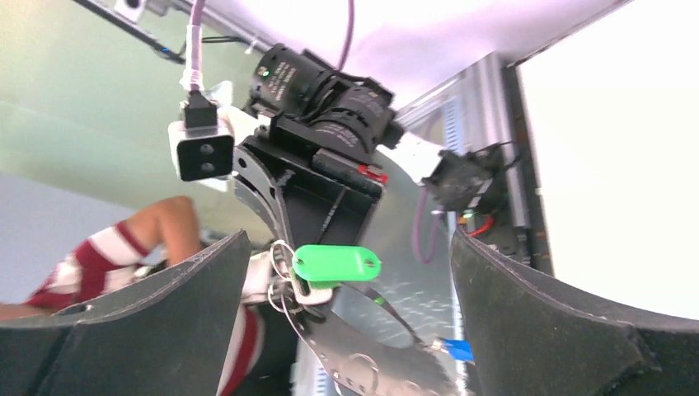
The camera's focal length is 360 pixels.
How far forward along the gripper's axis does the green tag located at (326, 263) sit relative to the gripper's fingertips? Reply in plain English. Roughly 0.013 metres ahead of the tips.
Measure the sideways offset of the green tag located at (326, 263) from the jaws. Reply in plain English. Around 0.012 metres left.
